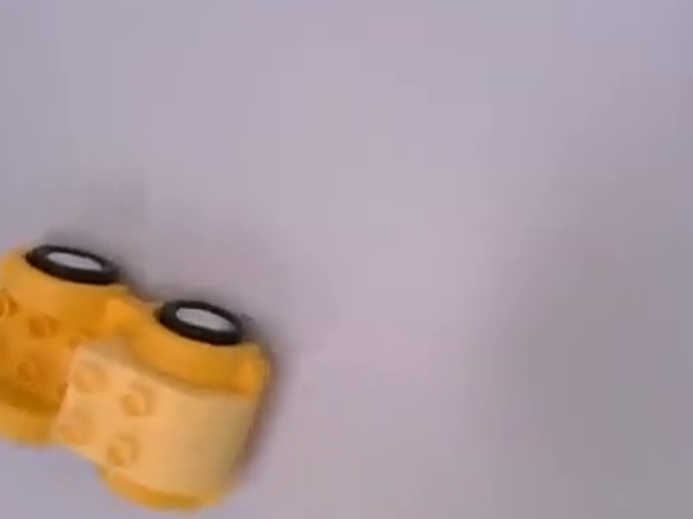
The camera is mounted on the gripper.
**Question:** Range to the car at 123,374 in millimetres? Just the number.
**Answer:** 212

**Question:** Which of these is closer to the viewer: point 53,55 or point 551,59?
**Answer:** point 551,59

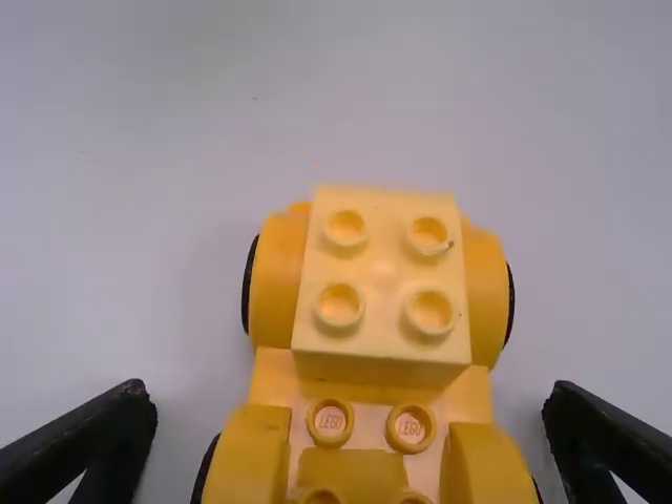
**Question:** Range to the yellow car at 485,285 in millimetres? Just the number.
**Answer:** 88

**Question:** Which of these is closer to the viewer: point 505,412 or point 120,211?
**Answer:** point 505,412

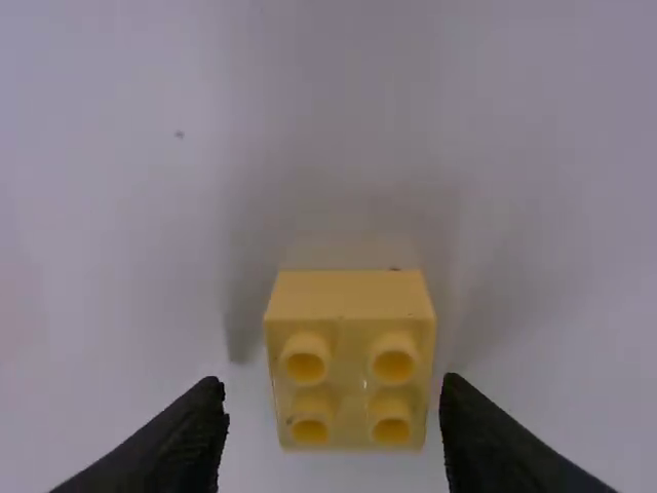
**Question:** Range to point 551,160 in millimetres? Just the number.
**Answer:** 79

**Question:** Which of these is closer to the viewer: the yellow block at 349,361 or point 20,429?
**Answer:** yellow block at 349,361

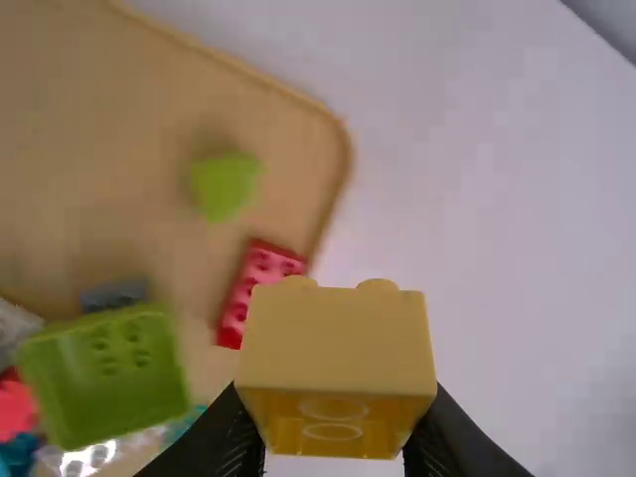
**Question:** Range to the yellow block at 337,343 in millimetres? Just the number.
**Answer:** 65

**Question:** Which of these is closer to the viewer: point 228,90 or point 543,81?
**Answer:** point 228,90

